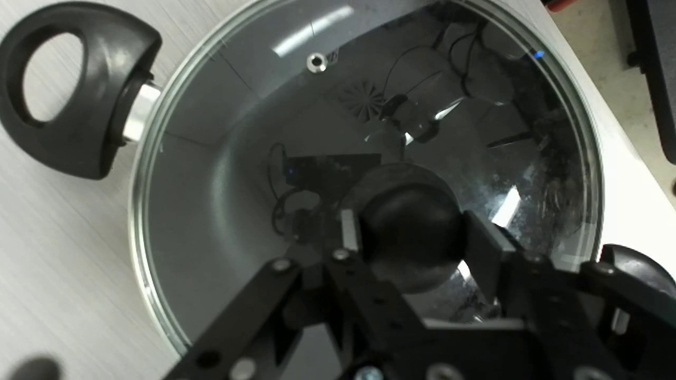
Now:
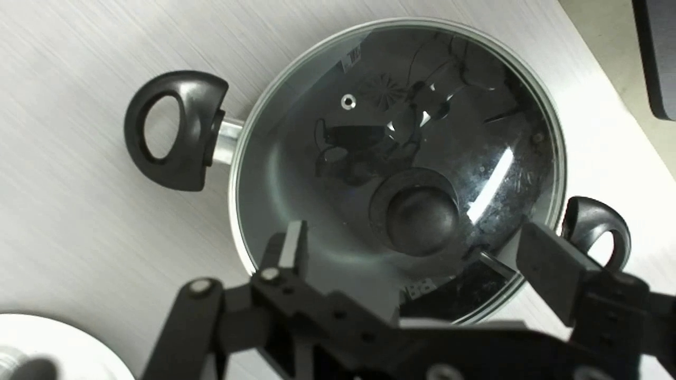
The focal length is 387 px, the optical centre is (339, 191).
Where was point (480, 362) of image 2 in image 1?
on the gripper
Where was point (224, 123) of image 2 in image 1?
[145, 88]
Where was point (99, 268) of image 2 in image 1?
out of view
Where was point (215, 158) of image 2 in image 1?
[127, 134]
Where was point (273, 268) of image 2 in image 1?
on the gripper
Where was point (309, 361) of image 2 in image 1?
on the gripper
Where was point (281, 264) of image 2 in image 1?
on the gripper
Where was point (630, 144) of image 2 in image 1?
[648, 193]
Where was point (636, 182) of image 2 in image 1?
[656, 239]
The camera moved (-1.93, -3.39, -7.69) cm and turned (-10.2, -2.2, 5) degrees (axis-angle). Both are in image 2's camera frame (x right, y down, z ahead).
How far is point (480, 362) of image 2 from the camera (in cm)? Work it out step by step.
Match in image 1: it moves with the camera, so can't triangulate
Estimated depth ≈ 8.6 cm
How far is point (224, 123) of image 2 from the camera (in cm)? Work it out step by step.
Match in image 1: (145, 88)
Lens distortion: small
Corrected for the turn = (145, 88) rotated by (10.2, 2.2, -5) degrees = (140, 31)
Shift in y = 31 − 123 = -92 px
Pixels from centre = 31 − 191 = -160 px
Depth = (focal length × move down − pixels from centre × move ahead) / shift = (387 × (-3.39) − (-160) × (-7.69)) / (-92) = (-1311.93 − 1230.4) / (-92) = -2542.33 / (-92) = 27.6 cm
